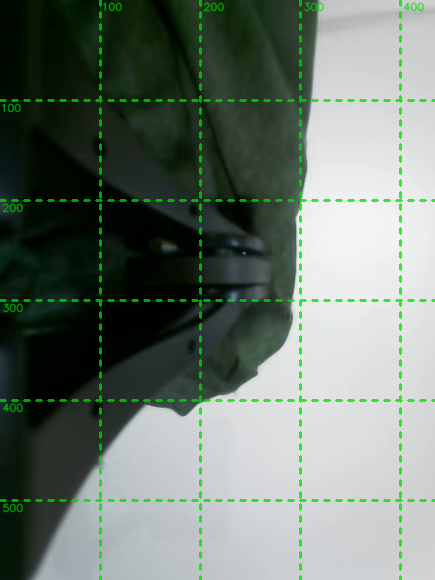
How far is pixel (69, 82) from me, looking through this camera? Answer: ~0.048 metres
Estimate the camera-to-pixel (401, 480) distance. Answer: ~0.123 metres
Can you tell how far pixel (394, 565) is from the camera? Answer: ~0.130 metres
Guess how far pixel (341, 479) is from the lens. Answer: ~0.128 metres
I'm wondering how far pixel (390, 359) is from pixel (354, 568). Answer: ~0.087 metres
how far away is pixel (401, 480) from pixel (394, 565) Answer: ~0.036 metres
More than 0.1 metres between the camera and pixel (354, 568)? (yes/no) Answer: yes
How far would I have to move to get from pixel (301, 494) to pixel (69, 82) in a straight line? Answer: ~0.150 metres
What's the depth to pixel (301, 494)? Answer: ~0.133 metres
